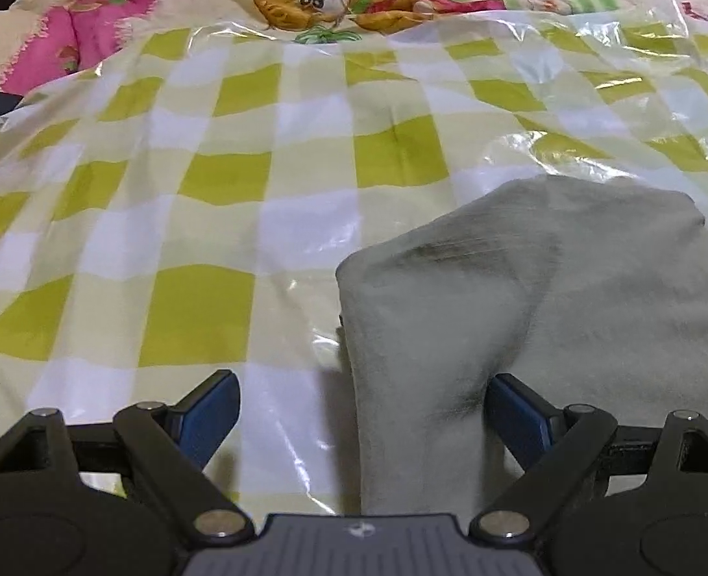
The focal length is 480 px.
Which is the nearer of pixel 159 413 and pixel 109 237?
pixel 159 413

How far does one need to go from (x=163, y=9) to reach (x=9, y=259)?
1.885 ft

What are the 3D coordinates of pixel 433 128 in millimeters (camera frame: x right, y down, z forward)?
(49, -97, 280)

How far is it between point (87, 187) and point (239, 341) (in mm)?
174

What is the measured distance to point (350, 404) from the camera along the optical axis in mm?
189

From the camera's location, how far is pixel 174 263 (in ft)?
0.78

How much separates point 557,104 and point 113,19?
22.41 inches

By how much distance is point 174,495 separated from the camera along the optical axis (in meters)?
0.07

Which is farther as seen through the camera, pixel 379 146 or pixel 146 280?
pixel 379 146

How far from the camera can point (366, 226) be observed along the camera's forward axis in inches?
9.66

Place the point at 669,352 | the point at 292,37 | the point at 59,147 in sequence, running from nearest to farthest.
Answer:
the point at 669,352 < the point at 59,147 < the point at 292,37

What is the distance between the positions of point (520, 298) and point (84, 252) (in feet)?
0.76

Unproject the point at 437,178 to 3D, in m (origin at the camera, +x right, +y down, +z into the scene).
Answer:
(0.046, -0.060, 0.259)

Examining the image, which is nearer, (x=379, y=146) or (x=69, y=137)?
(x=379, y=146)

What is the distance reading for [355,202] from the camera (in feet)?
0.85

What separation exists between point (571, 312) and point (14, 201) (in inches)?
14.61

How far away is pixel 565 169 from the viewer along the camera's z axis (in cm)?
24.9

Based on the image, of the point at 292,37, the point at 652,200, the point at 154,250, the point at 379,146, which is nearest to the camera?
the point at 652,200

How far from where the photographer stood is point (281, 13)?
1.796 ft

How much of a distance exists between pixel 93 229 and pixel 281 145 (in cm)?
13.1

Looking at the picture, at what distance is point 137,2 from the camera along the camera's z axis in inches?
26.86

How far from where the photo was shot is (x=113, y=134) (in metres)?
0.32

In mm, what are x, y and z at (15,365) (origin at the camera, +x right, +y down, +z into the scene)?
(-171, 41, 198)
